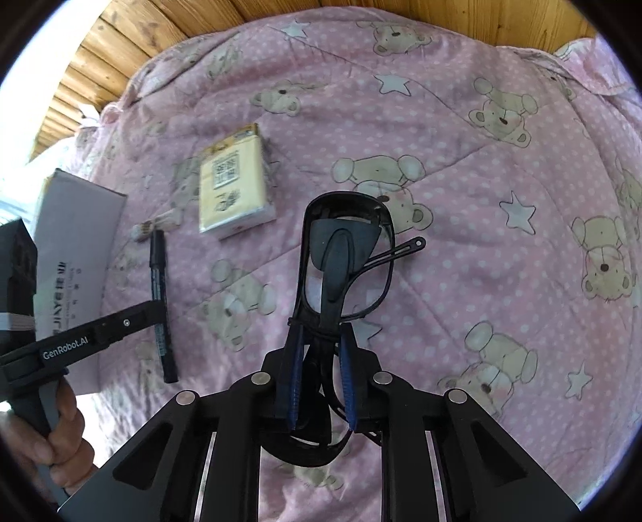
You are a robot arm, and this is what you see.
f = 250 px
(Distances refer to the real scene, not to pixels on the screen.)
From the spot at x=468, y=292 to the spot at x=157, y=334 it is 8.9 in.
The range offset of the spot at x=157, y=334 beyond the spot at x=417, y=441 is 4.6 in.
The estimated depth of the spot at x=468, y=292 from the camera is 4.7 in.
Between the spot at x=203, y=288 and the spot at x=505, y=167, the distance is 9.2 in.
